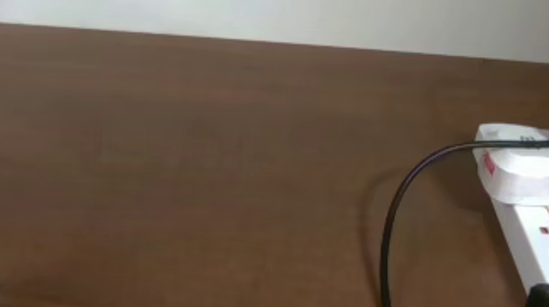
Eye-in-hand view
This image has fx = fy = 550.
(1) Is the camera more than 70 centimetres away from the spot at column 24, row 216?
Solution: No.
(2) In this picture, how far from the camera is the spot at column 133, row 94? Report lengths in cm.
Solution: Around 50.3 centimetres.
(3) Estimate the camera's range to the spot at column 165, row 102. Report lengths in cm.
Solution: 49.4 centimetres from the camera.
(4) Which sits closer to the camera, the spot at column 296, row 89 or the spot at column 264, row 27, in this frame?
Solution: The spot at column 296, row 89 is nearer the lens.
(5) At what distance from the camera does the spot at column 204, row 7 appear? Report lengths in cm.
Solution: Approximately 60.1 centimetres.
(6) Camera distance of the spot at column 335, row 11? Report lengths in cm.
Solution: About 59.4 centimetres.
